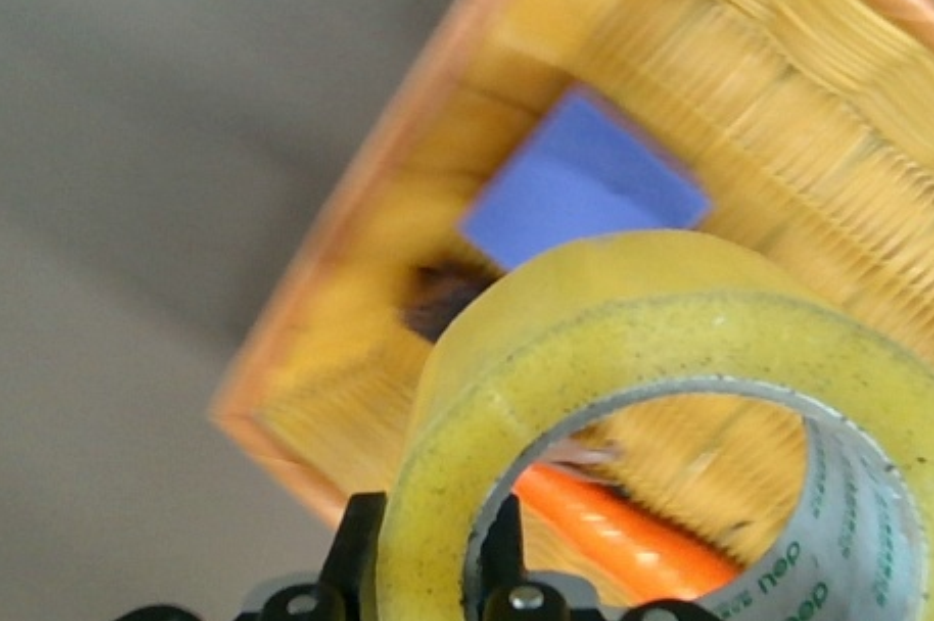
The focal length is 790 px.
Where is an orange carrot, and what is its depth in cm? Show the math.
Position in the image: (657, 560)
Opposite edges: (605, 568), (637, 509)
Size in the image = √((637 − 605)² + (568 − 509)²) = 67 px
Actual size ≈ 2.9 cm
Distance from the camera = focal length × actual size ÷ size in the image = 790 × 2.9 ÷ 67 = 34.2 cm
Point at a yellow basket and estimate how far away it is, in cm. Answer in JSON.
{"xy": [871, 146], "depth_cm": 29.0}
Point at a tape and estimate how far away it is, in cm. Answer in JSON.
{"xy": [879, 591], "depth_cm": 14.4}
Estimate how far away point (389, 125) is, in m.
0.263
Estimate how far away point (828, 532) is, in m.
0.167
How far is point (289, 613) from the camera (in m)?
0.114
